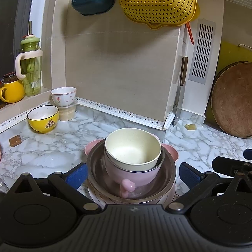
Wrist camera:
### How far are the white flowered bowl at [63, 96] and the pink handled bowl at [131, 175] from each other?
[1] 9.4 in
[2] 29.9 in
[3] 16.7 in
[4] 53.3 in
3

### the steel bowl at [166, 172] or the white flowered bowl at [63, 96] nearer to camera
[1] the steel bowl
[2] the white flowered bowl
1

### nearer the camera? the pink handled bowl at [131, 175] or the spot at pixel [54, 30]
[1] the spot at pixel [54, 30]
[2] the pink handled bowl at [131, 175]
2

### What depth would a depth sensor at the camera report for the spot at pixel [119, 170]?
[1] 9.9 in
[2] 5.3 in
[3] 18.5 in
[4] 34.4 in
1

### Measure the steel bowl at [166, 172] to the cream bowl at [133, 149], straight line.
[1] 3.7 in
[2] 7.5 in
1

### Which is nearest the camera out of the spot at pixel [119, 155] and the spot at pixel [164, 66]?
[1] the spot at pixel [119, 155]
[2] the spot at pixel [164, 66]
1

